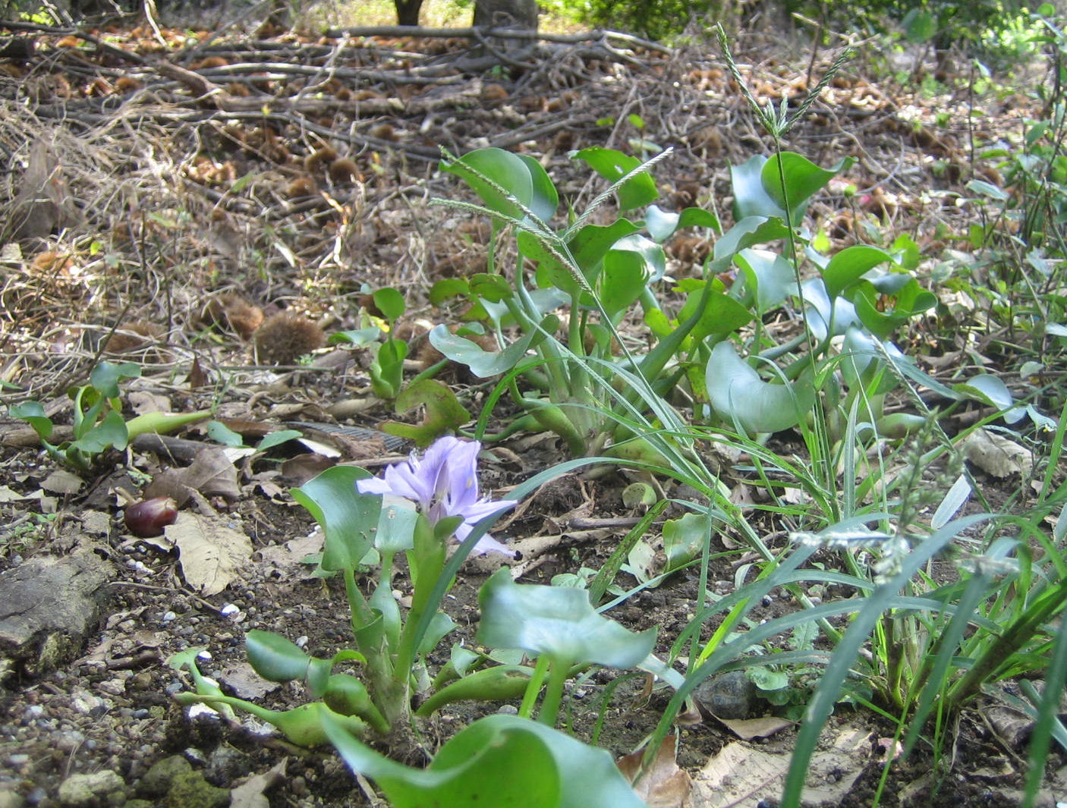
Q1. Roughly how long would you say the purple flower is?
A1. 2.3 inches.

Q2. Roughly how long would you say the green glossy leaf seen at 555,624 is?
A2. 2.6 inches.

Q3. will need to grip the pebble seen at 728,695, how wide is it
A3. 1.1 inches.

